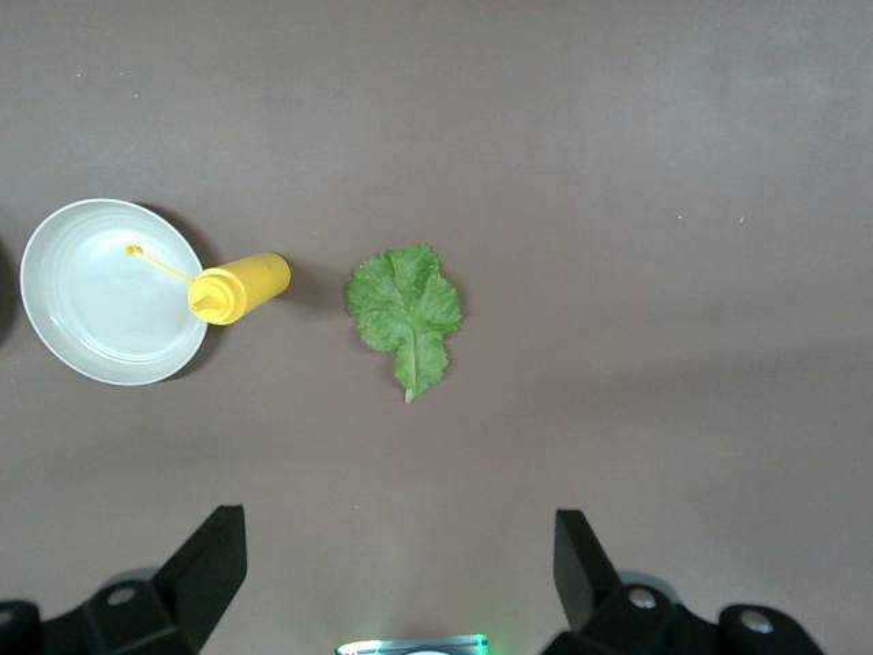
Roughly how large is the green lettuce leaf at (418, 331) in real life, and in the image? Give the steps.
Physical span ≈ 14.9 cm
Edges: (375, 255), (443, 375)
Apparent span = √((443 - 375)² + (375 - 255)²) = 138 px
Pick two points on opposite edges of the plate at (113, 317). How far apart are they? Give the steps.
Physical span ≈ 19.8 cm
Edges: (105, 200), (118, 383)
Apparent span = √((118 - 105)² + (383 - 200)²) = 183 px
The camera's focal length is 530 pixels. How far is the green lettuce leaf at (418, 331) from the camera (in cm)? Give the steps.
Distance from the camera = focal length · physical span / apparent span = 530 · 14.9 / 138 = 57.2 cm
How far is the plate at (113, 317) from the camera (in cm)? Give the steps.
Distance from the camera = focal length · physical span / apparent span = 530 · 19.8 / 183 = 57.3 cm
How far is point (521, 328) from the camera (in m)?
0.580
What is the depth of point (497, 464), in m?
0.617
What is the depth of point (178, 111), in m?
0.531
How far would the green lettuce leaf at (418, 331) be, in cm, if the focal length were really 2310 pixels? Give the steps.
Distance from the camera = focal length · physical span / apparent span = 2310 · 14.9 / 138 = 249.4 cm
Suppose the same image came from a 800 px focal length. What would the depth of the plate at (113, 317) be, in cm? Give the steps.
Distance from the camera = focal length · physical span / apparent span = 800 · 19.8 / 183 = 86.6 cm
